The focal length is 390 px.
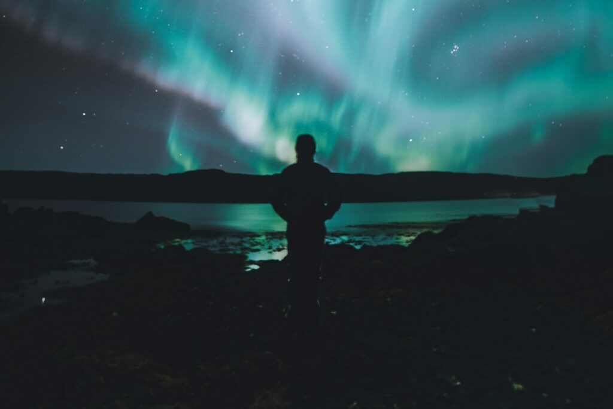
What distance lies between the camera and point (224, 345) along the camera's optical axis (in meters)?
6.54

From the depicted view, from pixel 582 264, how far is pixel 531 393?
8.15 m

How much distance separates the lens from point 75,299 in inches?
430

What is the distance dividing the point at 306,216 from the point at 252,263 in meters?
12.0

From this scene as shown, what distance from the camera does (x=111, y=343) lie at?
666 cm

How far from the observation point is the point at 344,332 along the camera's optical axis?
7148mm

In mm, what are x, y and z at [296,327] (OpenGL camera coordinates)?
(-169, -2104, -6703)

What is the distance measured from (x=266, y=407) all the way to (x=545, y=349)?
443 cm

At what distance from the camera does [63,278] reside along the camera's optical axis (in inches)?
572

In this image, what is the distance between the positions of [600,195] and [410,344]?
31627 millimetres

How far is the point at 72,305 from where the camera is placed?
1005cm

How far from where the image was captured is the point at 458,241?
493 inches

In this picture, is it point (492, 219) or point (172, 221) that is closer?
point (492, 219)

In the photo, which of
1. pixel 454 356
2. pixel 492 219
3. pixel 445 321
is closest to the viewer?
pixel 454 356

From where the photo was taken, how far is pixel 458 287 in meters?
10.3

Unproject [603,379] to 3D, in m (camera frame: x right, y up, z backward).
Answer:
(3.72, -2.18, -4.89)

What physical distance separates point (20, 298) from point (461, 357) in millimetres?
11777

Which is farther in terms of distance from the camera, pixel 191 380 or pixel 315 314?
pixel 315 314

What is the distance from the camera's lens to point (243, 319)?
7.76 meters

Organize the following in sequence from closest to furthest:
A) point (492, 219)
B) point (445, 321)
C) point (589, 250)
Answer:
1. point (445, 321)
2. point (589, 250)
3. point (492, 219)

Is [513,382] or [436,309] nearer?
[513,382]

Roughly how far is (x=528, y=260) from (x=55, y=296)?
44.9 ft

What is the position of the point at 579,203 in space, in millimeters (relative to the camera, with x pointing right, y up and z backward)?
(21156, 46, -30266)
